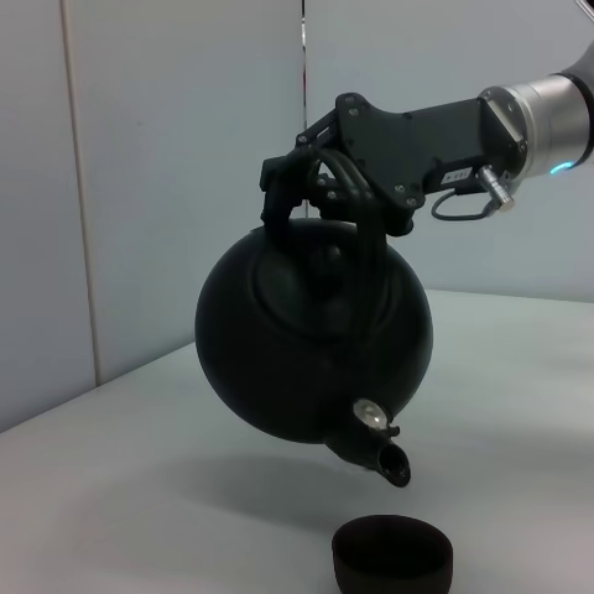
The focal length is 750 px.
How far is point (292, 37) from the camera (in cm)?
87.2
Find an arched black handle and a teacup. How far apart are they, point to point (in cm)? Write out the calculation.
Arched black handle: at (296, 185), depth ≈ 35.8 cm
Teacup: at (392, 552), depth ≈ 32.4 cm
Difference across the image ≈ 16.7 cm
Depth difference = 35.8 − 32.4 = 3.4 cm
Total distance = √(difference across the image² + depth difference²) = √(16.7² + 3.4²) = 17.0 cm
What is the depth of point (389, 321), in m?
0.35
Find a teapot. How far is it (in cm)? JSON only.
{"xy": [313, 342], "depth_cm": 34.4}
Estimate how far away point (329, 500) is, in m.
0.42
